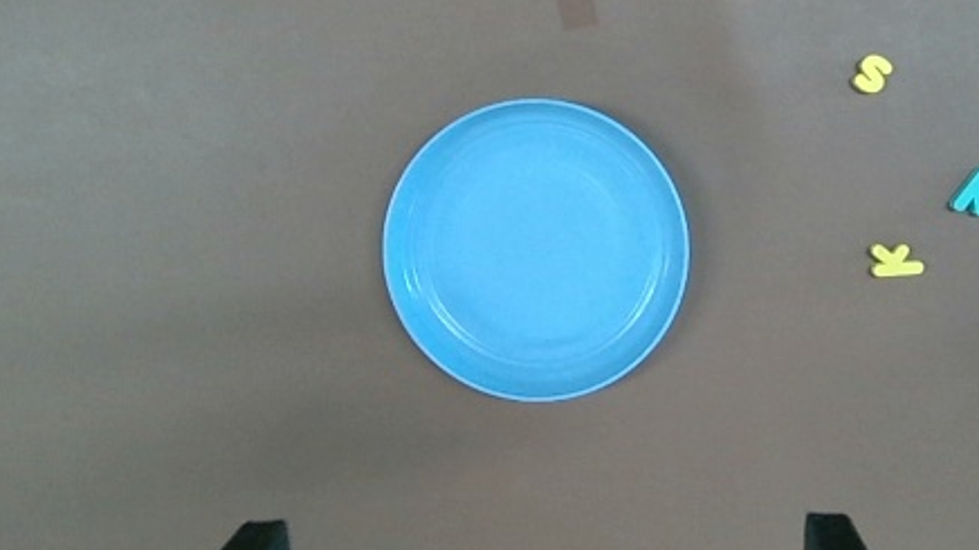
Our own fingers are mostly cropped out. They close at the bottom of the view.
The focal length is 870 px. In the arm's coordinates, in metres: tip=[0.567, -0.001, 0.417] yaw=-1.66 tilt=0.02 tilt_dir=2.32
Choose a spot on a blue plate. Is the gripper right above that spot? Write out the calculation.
Blue plate: pixel (537, 234)
Spot straight below the gripper: (601, 232)
Offset right in the image ~ -0.042 m
Offset up in the image ~ -0.001 m
Image right, in the arm's axes = (cos(yaw), sin(yaw)) = (cos(-1.66), sin(-1.66)) = (-0.089, -0.996)
Image up, in the arm's axes = (-sin(yaw), cos(yaw)) = (0.996, -0.089)
Move = offset right * image right + offset up * image up = -0.042 * (-0.089, -0.996) + (-0.001) * (0.996, -0.089) = (0.003, 0.042) m
New position = tip + move = (0.567, -0.001) + (0.003, 0.042) = (0.570, 0.041) m
Distance to move = sqrt(0.003**2 + 0.042**2) = 0.042 m
Lined up (within 0.02 m)? 0.042 >= 0.02, so no
